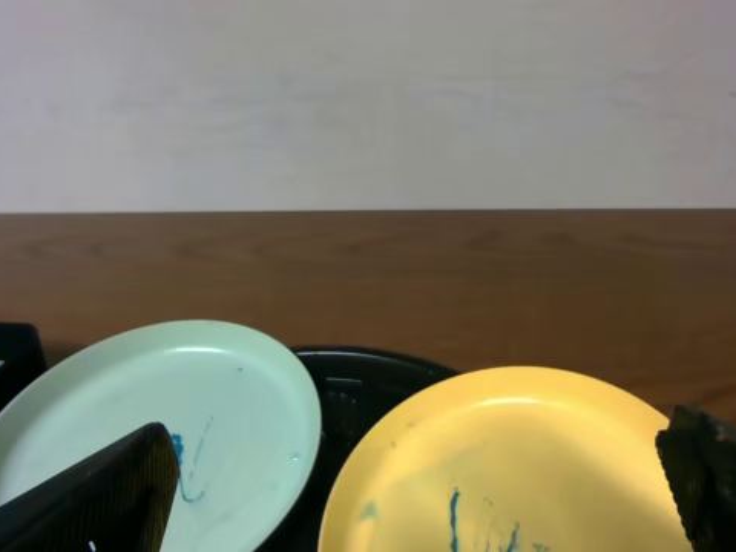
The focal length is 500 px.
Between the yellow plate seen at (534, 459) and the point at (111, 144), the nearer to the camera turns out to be the yellow plate seen at (534, 459).
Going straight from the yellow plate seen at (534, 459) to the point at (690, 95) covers 475 millimeters.
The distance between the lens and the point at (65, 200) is 684 millimeters.
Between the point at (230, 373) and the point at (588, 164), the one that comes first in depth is the point at (230, 373).
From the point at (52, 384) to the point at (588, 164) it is 556 millimeters.
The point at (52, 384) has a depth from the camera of 320 millimeters.
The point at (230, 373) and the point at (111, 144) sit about 422 millimeters from each other.
